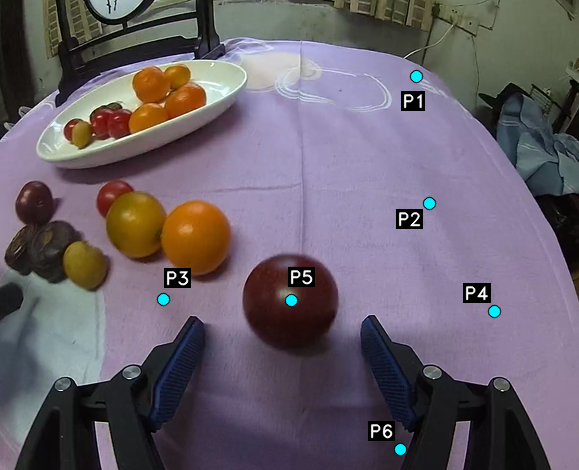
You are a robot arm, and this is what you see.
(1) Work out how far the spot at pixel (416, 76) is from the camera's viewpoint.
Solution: 36.7 centimetres
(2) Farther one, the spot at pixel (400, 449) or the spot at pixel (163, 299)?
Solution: the spot at pixel (163, 299)
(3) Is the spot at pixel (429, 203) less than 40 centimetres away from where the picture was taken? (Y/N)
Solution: Y
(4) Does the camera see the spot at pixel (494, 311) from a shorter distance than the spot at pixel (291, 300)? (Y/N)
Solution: N
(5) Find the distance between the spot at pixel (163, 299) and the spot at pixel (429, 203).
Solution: 18.8 centimetres
